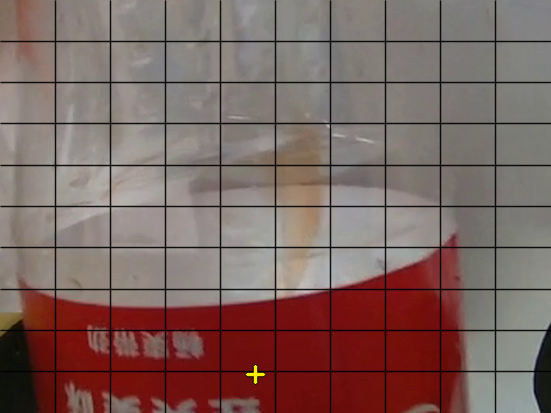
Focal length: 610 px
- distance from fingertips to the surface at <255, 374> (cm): 3.3
